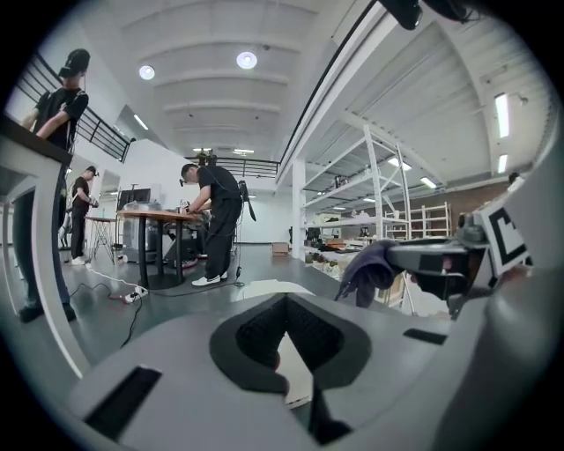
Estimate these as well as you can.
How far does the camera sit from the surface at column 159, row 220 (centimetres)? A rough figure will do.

~129 centimetres.

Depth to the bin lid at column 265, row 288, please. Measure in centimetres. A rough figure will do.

~41 centimetres.

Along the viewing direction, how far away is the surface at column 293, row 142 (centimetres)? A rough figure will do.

~278 centimetres.

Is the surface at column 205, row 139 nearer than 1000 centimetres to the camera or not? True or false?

True.

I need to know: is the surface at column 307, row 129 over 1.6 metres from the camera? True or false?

True.

